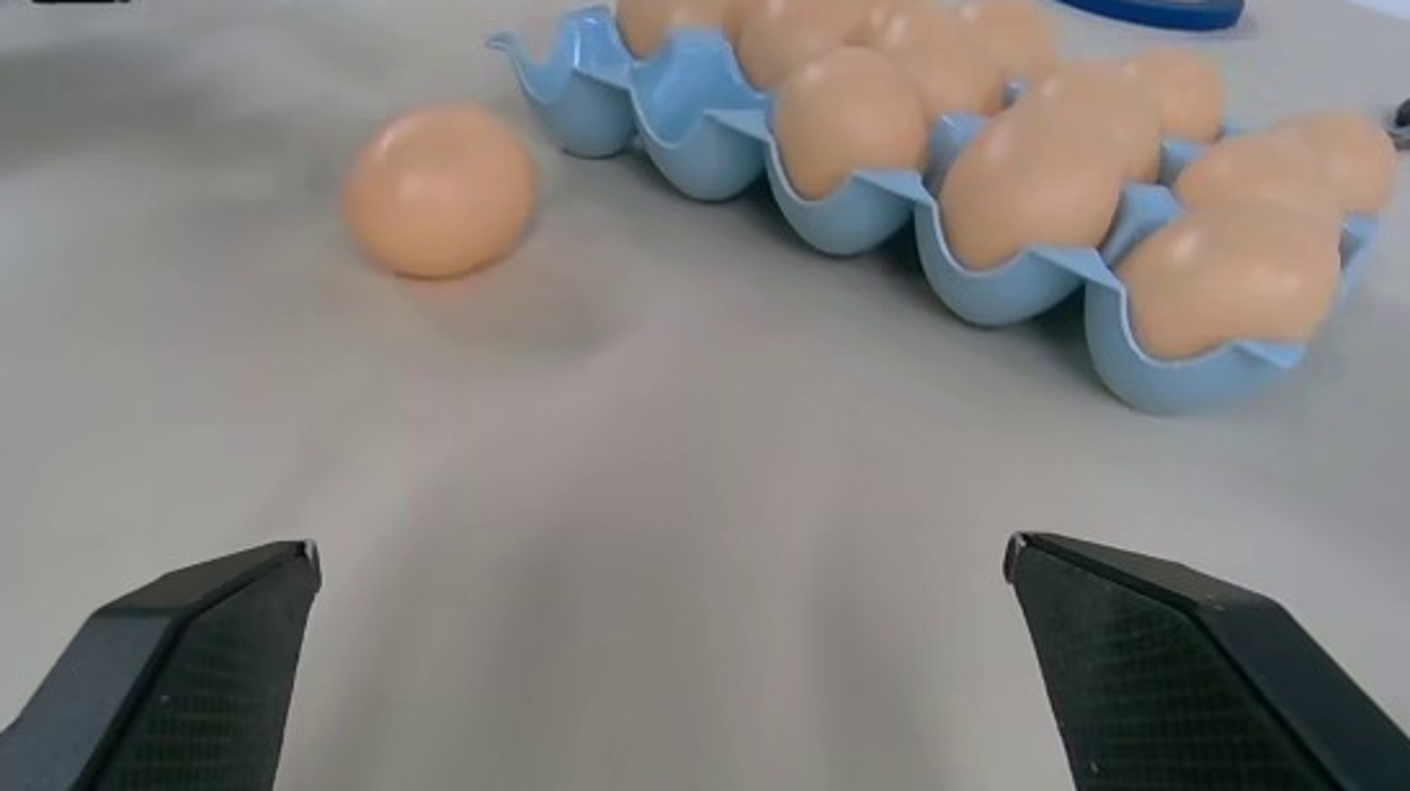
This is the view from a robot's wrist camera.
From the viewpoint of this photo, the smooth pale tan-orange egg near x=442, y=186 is 23.5 centimetres away.
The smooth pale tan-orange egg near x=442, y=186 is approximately 4.5 centimetres in width.
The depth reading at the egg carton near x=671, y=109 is 30.2 centimetres.
